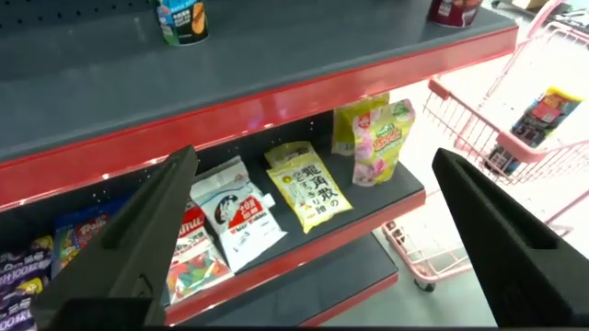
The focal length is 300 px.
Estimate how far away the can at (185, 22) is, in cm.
37.0
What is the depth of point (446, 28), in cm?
43.1
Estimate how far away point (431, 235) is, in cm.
127.6
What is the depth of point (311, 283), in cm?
98.9
